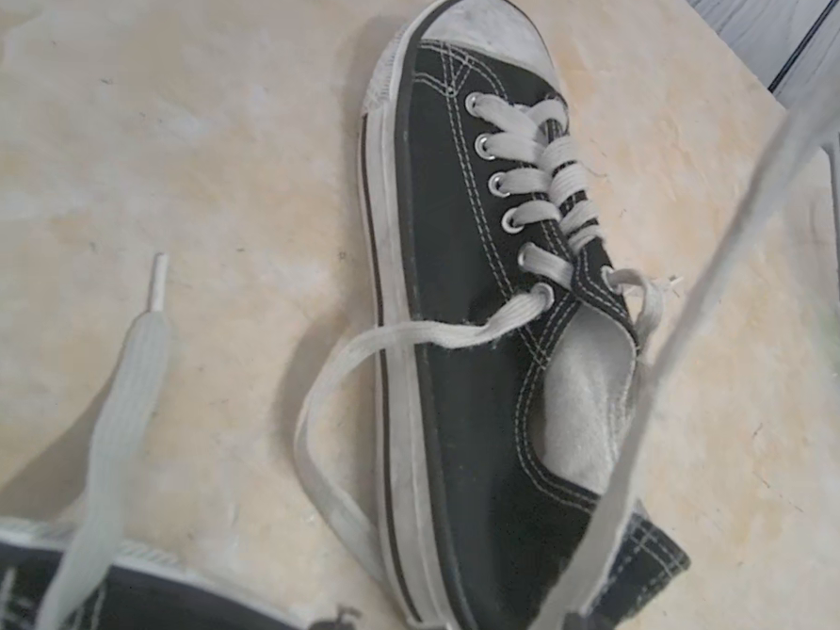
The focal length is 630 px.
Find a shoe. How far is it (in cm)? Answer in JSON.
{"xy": [505, 335], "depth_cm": 20.0}
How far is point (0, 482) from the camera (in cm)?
13.6
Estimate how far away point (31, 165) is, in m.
0.170
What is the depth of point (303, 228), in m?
0.211
